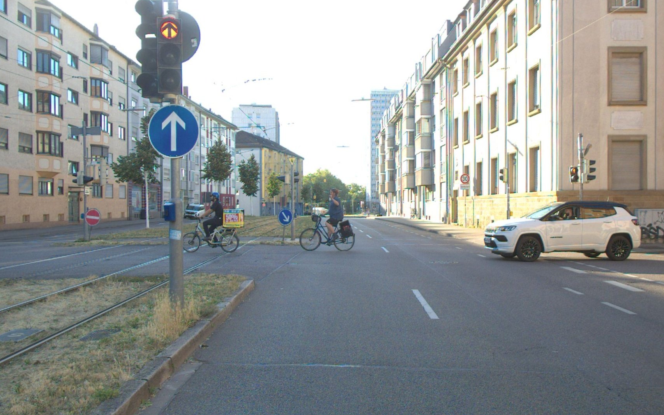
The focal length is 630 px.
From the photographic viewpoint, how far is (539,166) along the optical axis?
27878 mm

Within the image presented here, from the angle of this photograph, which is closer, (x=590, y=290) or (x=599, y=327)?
(x=599, y=327)

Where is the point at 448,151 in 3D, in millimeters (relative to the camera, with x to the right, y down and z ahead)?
(8588, -3953, 46377)

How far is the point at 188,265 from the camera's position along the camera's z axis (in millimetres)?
15391

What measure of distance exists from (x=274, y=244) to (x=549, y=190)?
11.5 meters

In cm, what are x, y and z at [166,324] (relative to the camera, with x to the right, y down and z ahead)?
(-178, 120, 682)

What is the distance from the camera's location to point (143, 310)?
8.37 m

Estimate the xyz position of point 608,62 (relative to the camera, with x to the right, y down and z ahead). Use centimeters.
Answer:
(1111, -556, 2509)

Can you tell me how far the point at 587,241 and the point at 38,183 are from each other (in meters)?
39.3

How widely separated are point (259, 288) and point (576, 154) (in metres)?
17.9

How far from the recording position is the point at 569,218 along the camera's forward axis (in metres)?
17.7

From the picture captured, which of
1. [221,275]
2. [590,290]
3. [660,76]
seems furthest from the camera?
[660,76]

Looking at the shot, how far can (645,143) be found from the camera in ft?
82.3

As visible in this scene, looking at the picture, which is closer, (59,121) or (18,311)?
(18,311)

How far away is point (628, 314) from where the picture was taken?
360 inches

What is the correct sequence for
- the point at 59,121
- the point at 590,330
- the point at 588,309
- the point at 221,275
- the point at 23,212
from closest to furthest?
1. the point at 590,330
2. the point at 588,309
3. the point at 221,275
4. the point at 23,212
5. the point at 59,121

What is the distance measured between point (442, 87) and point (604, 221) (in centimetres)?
3305

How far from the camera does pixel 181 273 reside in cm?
1342

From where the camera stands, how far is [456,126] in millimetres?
44789

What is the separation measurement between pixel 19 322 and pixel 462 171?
3632 cm

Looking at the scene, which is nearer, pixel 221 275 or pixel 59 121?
pixel 221 275

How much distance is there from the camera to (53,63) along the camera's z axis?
46.2 m

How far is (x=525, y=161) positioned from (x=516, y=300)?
20.0 metres
